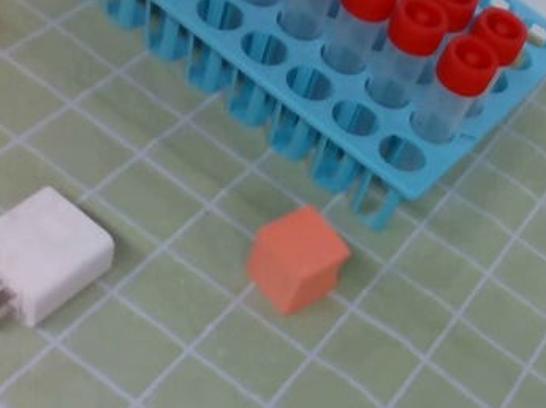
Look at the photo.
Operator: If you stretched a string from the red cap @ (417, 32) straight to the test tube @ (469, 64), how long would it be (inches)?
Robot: 1.3 in
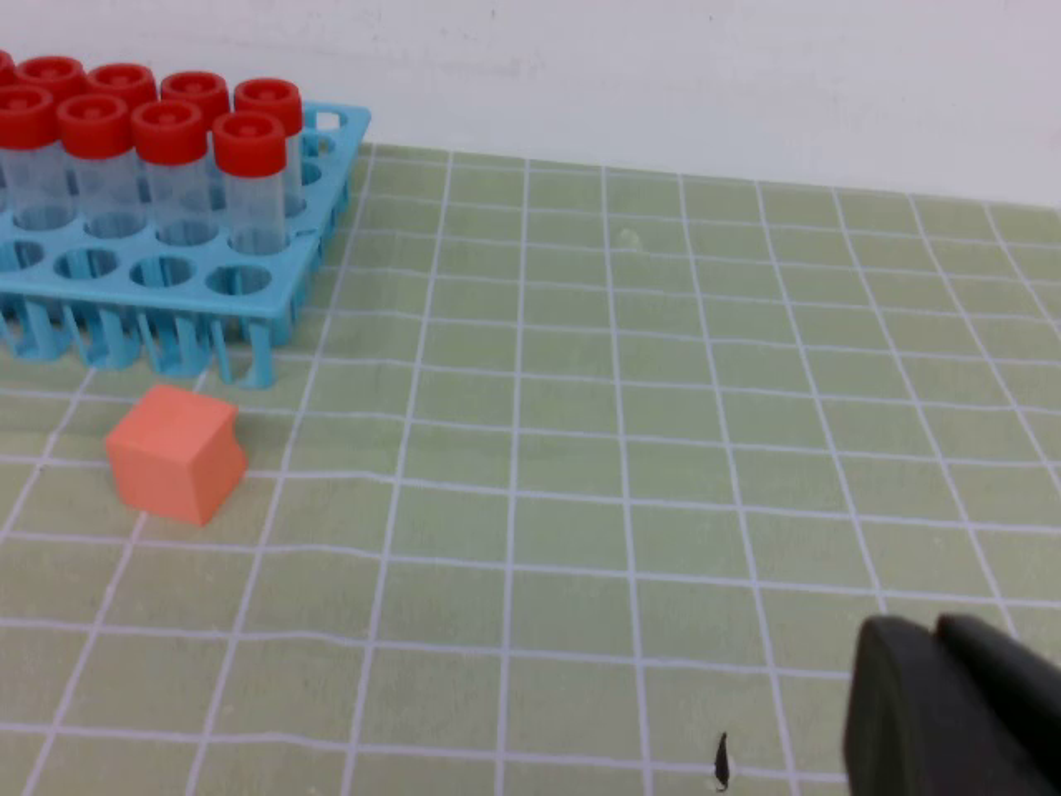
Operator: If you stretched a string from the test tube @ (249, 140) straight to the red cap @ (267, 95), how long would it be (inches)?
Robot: 1.9 in
